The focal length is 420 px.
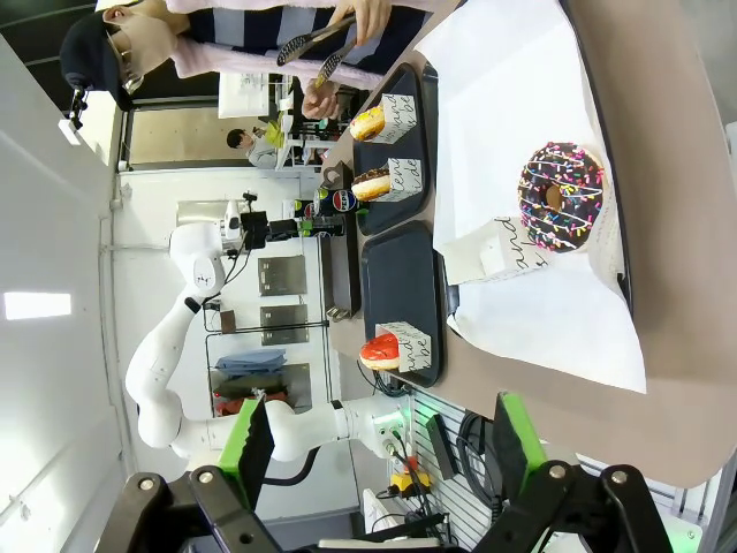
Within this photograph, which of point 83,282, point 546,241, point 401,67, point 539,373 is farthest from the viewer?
point 83,282

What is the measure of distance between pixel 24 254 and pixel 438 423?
256.7 cm

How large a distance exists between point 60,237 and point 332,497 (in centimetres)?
318.6

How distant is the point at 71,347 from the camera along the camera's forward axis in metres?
2.443

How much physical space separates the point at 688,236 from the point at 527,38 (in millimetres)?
263

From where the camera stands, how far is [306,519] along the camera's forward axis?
3.471 m

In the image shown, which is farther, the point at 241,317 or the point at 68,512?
the point at 241,317

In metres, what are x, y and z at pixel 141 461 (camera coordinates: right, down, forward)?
(-2.037, 1.576, 3.104)

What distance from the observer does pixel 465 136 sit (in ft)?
1.577

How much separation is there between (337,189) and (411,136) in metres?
0.358

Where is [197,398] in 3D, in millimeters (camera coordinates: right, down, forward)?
(-1508, 993, 3360)

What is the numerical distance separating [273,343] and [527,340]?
3.314m

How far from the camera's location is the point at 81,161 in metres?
2.641

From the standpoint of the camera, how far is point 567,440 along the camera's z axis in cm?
37.0

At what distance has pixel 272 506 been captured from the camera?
3394 millimetres

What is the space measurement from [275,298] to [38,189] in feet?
7.022

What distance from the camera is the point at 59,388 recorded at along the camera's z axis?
7.197ft

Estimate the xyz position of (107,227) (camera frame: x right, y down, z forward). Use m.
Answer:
(-2.301, -0.503, 3.148)

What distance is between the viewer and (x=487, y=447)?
0.736 meters

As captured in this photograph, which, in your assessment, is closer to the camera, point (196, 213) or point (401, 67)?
point (401, 67)

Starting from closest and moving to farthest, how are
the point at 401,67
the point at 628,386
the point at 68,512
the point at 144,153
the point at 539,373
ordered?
the point at 628,386 → the point at 539,373 → the point at 401,67 → the point at 68,512 → the point at 144,153

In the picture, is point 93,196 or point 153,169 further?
point 153,169

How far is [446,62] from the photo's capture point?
491mm
